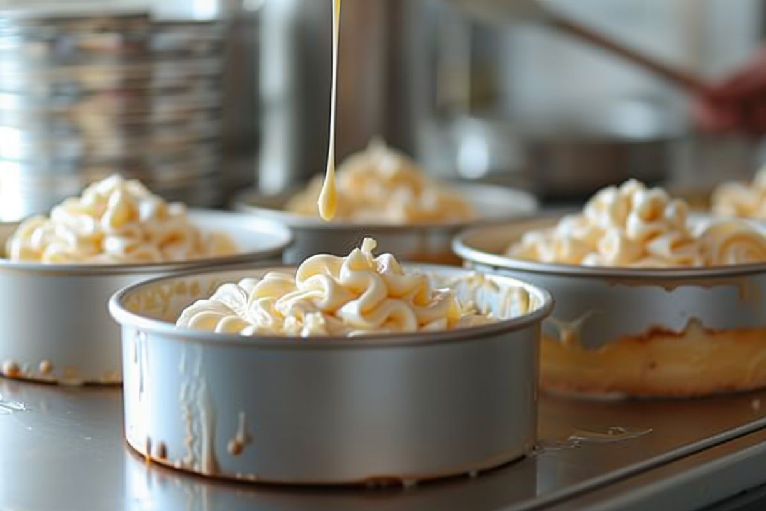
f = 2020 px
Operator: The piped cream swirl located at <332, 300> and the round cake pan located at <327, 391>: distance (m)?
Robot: 0.052 m
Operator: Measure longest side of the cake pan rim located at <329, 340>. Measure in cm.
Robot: 18.3 cm
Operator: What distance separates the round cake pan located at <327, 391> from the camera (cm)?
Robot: 84.6 cm
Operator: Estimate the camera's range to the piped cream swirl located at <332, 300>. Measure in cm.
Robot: 88.3 cm
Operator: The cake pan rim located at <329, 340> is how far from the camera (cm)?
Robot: 84.0 cm
